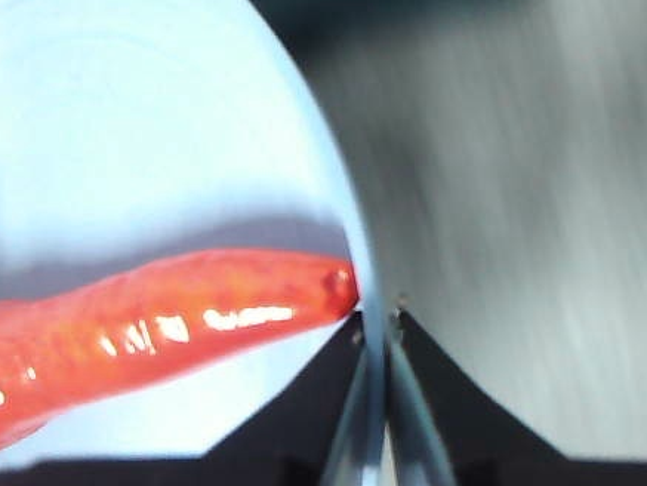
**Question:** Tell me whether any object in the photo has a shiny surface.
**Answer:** Yes, at least one object has bright glossy highlights on it.

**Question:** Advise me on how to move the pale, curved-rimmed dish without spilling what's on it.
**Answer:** Grip its rim firmly and keep it level while moving it slowly.

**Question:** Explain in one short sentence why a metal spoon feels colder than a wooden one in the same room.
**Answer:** Metal conducts heat away from your hand faster than wood does.

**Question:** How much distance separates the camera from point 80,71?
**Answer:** approximately 6.9 inches

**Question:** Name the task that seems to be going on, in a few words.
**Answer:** Gripping the edge of a pale plate or bowl.

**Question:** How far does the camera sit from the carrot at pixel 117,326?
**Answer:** approximately 5.8 inches

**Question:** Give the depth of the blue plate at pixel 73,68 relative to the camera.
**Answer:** approximately 6.9 inches

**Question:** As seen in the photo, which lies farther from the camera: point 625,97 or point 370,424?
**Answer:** point 625,97

